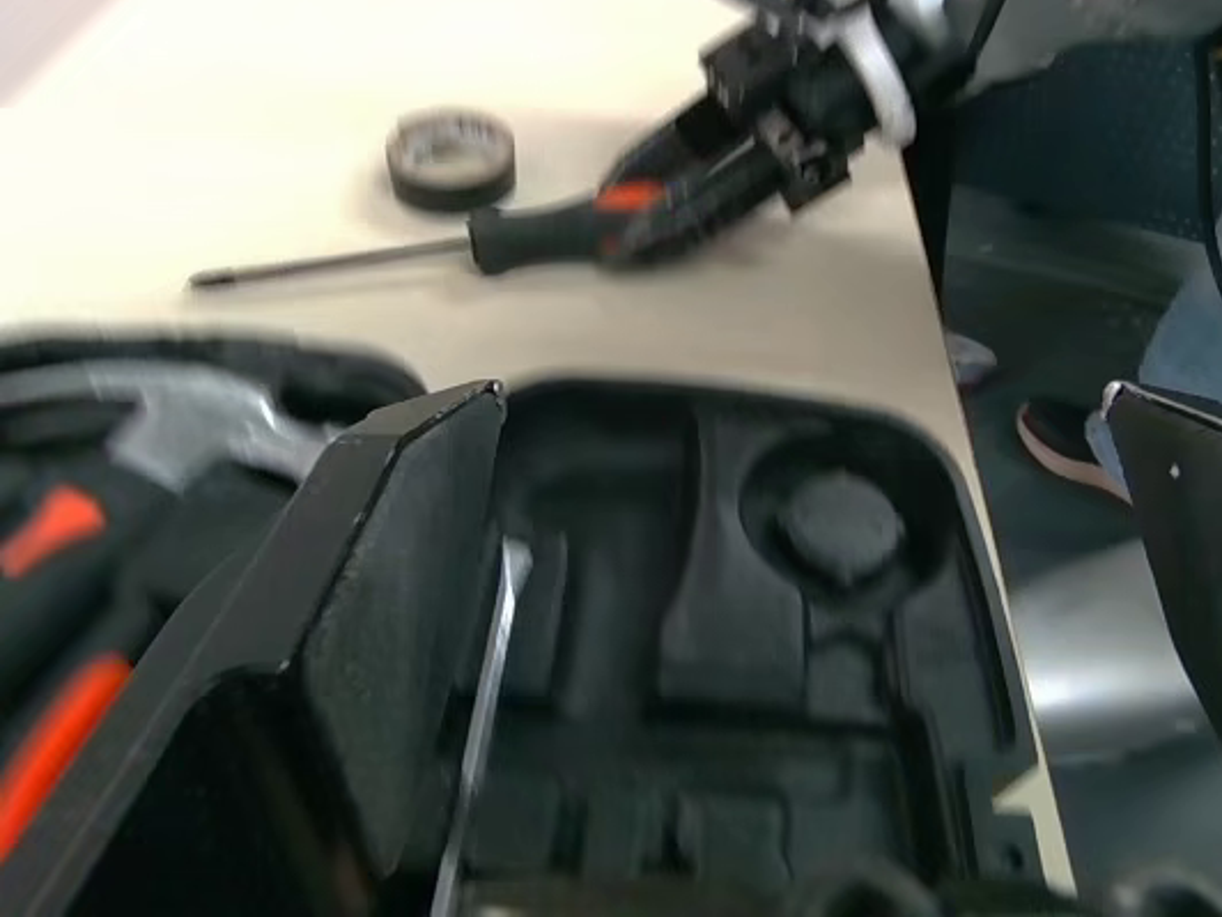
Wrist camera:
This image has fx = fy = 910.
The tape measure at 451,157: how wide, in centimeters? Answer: about 4.8cm
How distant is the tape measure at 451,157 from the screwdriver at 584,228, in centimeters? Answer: about 7.1cm
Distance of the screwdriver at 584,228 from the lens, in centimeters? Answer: about 33.3cm
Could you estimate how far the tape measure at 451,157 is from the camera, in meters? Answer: about 0.361m
